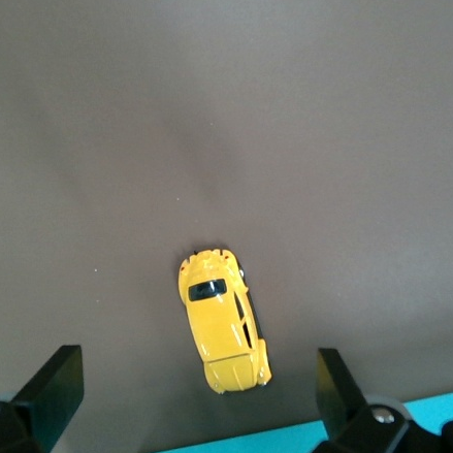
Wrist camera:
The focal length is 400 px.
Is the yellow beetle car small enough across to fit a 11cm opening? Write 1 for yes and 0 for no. 1
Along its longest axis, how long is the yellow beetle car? 10.1cm
